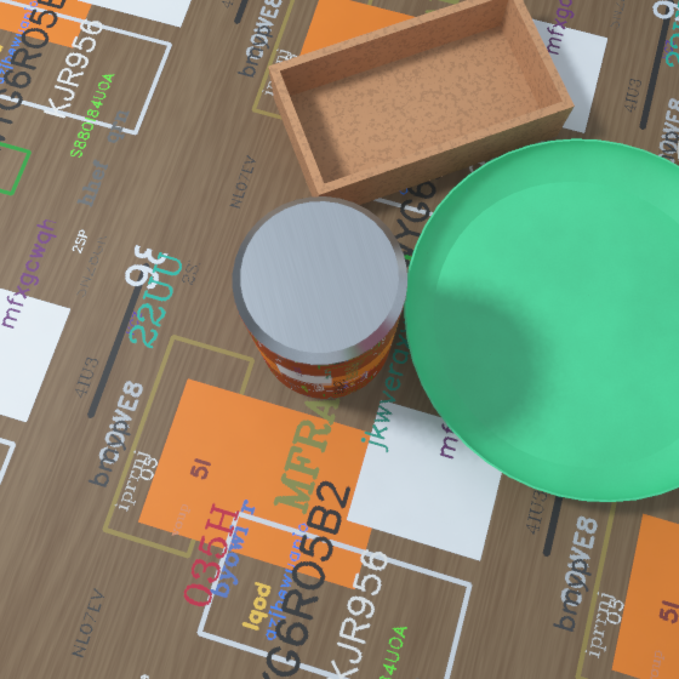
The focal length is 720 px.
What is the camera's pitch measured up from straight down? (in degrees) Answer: 13 degrees
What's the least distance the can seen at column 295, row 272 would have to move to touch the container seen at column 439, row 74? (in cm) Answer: 3.3 cm
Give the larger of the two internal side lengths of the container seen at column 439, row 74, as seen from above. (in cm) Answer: 14.1 cm
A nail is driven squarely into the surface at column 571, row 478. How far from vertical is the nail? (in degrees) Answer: 35 degrees
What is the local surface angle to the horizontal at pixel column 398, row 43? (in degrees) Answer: 90 degrees
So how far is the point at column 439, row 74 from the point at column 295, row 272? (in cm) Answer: 20.6 cm
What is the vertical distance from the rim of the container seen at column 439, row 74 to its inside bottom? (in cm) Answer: 2.9 cm
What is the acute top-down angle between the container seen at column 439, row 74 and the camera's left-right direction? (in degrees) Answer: 20 degrees
